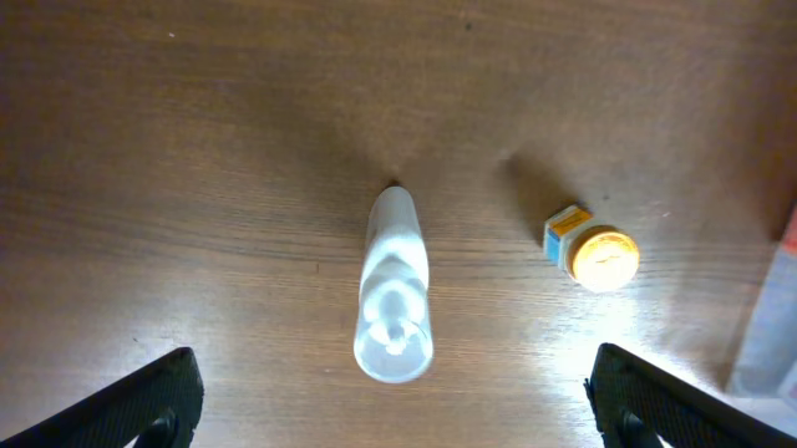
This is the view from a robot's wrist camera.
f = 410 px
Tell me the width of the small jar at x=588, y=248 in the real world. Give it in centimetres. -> 3.6 centimetres.
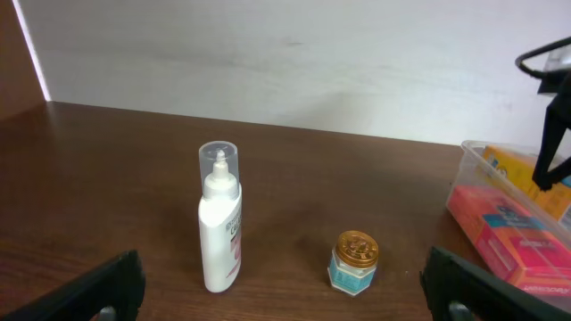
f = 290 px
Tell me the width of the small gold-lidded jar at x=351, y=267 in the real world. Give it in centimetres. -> 4.0 centimetres.
